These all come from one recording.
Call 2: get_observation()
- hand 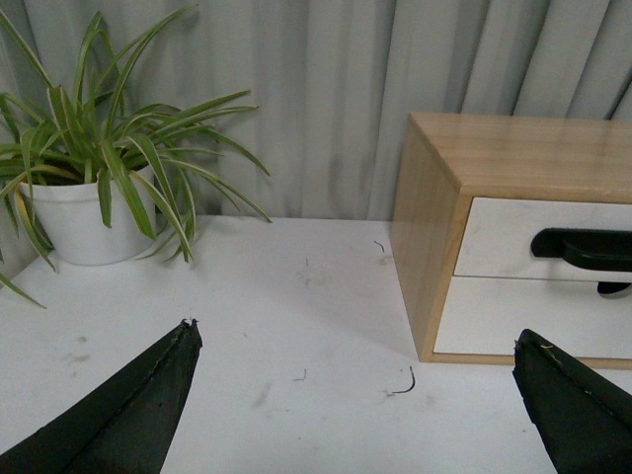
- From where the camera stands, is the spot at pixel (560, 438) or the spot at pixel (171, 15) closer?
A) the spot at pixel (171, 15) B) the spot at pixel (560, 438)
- B)
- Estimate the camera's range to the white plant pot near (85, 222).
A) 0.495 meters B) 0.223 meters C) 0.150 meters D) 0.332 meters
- A)
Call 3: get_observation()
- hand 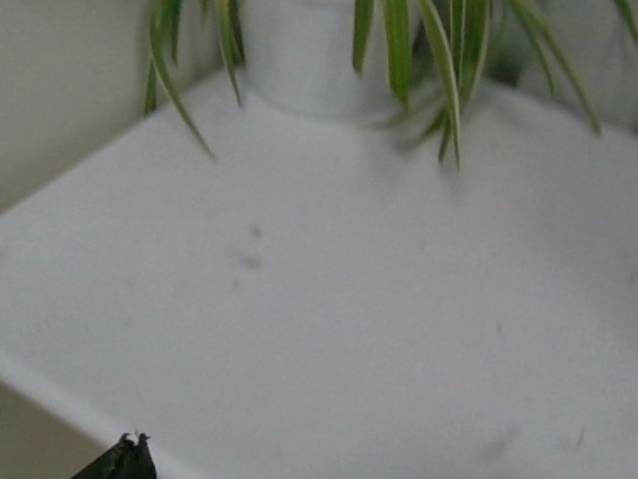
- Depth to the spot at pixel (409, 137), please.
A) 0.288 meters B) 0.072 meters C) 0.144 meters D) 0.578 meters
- D)
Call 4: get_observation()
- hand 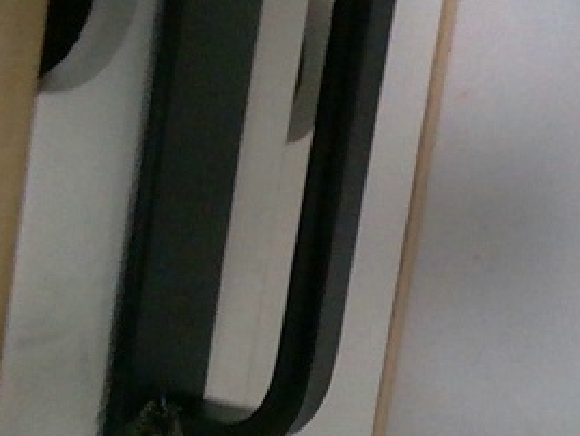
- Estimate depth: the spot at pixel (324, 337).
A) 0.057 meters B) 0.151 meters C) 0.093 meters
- B)
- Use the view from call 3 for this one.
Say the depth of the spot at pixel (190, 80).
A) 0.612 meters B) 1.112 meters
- A)
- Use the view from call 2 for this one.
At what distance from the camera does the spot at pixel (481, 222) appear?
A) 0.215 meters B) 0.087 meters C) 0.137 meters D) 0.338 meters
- D)
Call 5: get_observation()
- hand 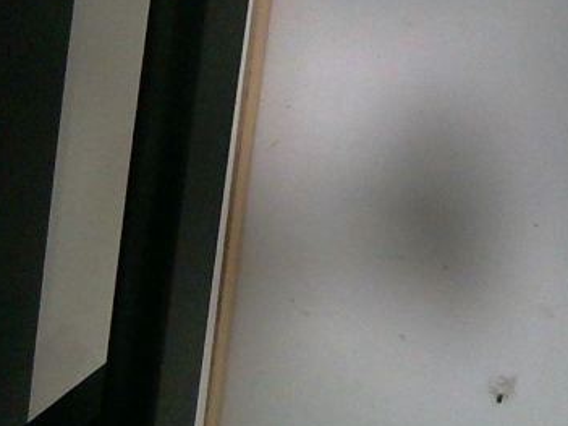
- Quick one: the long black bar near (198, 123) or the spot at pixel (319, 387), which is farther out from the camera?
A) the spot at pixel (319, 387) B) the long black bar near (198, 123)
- A)
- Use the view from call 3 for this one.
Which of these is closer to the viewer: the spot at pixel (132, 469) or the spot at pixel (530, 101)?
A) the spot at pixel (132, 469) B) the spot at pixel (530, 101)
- A)
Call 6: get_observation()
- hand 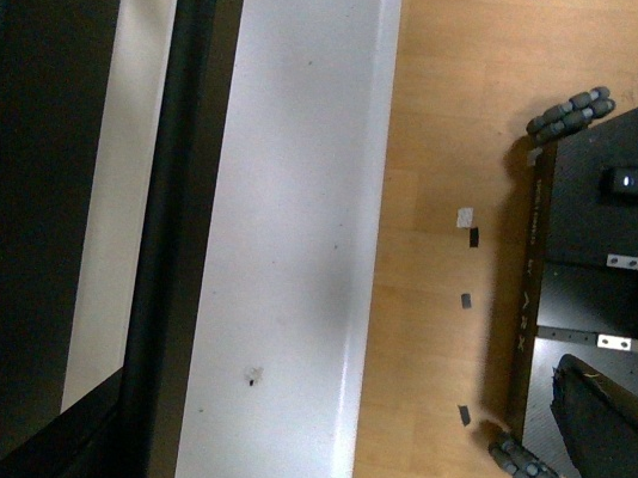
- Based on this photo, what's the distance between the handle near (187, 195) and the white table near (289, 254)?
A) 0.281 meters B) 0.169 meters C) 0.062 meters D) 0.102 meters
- B)
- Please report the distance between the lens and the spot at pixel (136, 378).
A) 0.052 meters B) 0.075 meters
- B)
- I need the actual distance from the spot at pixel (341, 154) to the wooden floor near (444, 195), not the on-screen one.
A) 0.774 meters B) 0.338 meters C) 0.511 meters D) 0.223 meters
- A)
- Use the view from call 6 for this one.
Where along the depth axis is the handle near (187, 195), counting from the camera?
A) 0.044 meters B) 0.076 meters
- B)
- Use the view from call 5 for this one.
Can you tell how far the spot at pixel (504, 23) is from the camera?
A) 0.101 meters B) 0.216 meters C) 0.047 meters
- B)
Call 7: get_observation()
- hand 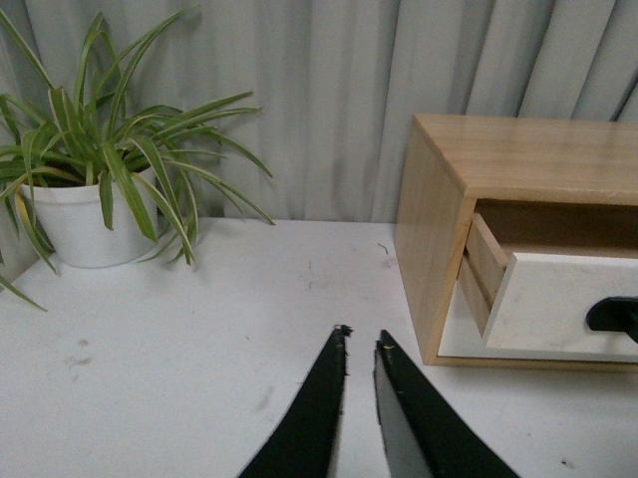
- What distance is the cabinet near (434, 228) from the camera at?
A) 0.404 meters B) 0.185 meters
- A)
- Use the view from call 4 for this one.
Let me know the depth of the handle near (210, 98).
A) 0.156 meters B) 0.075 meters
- A)
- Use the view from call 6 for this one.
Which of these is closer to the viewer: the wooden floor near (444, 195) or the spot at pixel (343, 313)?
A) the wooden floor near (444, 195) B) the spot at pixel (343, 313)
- B)
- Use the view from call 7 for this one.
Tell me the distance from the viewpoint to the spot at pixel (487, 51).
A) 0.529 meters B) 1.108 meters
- A)
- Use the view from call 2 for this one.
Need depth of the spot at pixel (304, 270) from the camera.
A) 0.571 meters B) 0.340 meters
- A)
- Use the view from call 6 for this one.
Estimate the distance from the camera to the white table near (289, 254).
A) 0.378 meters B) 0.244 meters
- B)
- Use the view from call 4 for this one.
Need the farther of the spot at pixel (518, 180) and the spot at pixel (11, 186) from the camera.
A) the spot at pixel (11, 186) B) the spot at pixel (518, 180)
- B)
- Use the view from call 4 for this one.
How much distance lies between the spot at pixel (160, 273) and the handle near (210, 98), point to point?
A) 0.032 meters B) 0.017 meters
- A)
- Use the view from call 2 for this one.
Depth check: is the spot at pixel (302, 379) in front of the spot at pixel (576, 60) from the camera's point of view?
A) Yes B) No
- A)
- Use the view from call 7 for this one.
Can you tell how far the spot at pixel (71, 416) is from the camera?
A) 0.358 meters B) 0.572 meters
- A)
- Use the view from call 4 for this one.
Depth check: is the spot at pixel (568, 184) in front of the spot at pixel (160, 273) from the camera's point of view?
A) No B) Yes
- A)
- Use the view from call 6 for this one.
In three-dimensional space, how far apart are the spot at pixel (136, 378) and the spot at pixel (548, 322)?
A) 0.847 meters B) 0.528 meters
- A)
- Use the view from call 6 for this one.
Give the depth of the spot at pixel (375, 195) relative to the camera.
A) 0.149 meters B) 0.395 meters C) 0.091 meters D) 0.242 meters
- D)
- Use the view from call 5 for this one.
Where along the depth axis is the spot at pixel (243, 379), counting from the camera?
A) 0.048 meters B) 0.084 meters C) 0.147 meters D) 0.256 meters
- D)
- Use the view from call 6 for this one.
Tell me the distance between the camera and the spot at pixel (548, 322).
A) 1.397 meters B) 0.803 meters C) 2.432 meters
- B)
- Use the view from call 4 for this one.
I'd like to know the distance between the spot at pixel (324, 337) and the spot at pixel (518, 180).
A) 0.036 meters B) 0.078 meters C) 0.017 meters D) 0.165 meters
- D)
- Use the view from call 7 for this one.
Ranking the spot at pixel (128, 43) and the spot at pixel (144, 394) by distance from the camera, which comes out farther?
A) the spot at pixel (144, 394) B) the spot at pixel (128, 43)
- B)
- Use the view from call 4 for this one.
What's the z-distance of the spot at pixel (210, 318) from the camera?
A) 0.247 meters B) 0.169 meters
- B)
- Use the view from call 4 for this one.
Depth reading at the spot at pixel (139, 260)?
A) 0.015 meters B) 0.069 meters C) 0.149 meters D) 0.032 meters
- C)
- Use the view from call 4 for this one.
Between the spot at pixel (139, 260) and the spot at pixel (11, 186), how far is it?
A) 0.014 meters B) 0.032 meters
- B)
